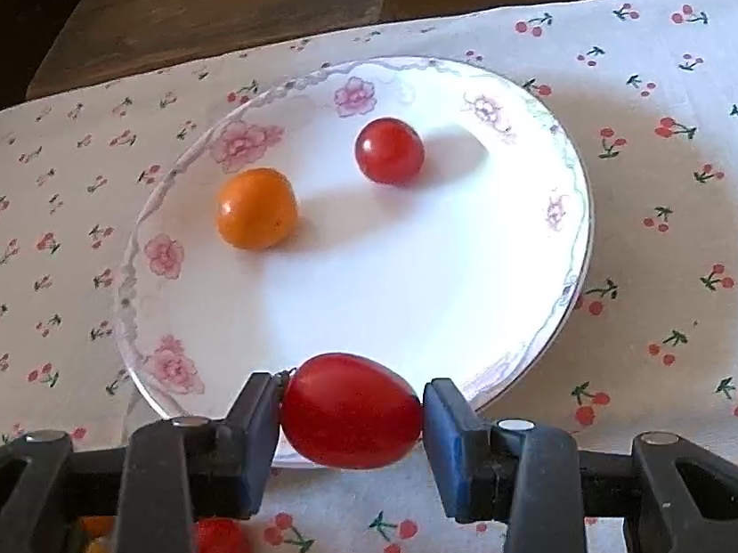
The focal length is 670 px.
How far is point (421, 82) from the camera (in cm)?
28.9
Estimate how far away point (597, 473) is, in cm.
8.7
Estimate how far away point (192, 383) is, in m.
0.238
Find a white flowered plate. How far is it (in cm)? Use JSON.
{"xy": [430, 295], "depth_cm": 24.9}
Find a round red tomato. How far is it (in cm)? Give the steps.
Position in the image: (389, 150)
Endpoints: (355, 147), (424, 156)
Size in the image = √((424 - 355)² + (156 - 147)²) = 70 px
True size ≈ 2.9 cm
Distance = focal length × true size / size in the image = 670 × 2.9 / 70 = 27.8 cm
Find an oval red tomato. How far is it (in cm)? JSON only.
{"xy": [352, 410], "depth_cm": 13.1}
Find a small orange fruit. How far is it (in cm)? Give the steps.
Position in the image: (256, 208)
Endpoints: (215, 222), (296, 197)
Size in the image = √((296 - 215)² + (222 - 197)²) = 85 px
True size ≈ 3.5 cm
Distance = focal length × true size / size in the image = 670 × 3.5 / 85 = 27.6 cm
